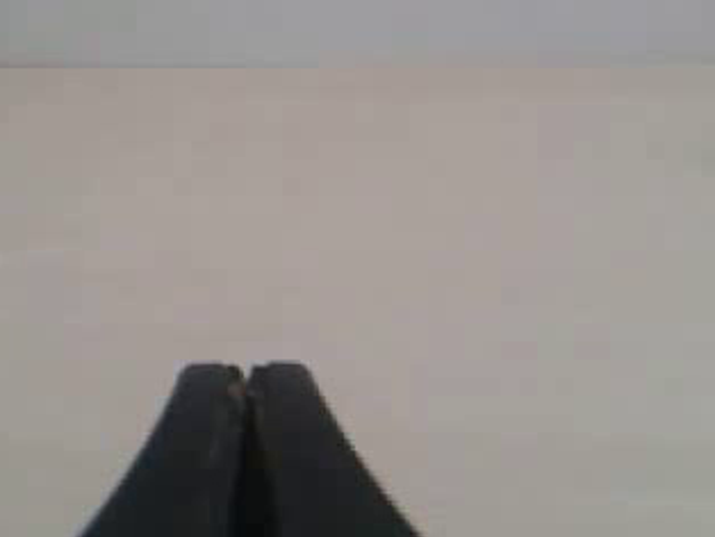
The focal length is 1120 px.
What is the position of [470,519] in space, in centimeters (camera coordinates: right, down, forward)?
(3.6, 8.2, 39.0)

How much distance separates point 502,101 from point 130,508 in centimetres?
59.1

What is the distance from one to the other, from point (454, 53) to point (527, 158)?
0.120 metres

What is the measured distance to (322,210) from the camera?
1.808ft

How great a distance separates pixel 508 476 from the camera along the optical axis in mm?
408

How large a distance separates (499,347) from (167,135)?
241mm

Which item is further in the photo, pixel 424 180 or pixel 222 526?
pixel 424 180

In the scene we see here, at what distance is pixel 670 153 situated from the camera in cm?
61.1

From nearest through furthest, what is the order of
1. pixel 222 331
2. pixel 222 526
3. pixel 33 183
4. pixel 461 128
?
1. pixel 222 526
2. pixel 222 331
3. pixel 33 183
4. pixel 461 128

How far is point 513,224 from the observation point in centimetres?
54.5

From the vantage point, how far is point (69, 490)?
1.283 ft

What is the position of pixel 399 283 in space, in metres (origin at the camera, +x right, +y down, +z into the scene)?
(0.018, 0.006, 0.500)

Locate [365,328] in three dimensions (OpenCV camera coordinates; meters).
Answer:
(0.003, 0.025, 0.473)

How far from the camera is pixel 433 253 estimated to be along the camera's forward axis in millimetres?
522

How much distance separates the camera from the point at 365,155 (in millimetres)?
599

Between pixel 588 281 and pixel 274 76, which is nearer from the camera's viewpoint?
pixel 588 281

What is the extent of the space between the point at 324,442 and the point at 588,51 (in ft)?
2.059

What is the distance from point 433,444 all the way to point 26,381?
15.8 cm

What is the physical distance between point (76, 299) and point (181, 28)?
254 mm

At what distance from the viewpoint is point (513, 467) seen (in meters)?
0.412

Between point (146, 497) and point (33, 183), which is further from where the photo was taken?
point (33, 183)

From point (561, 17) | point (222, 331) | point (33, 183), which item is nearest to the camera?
point (222, 331)

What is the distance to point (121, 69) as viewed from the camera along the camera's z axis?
2.248 ft
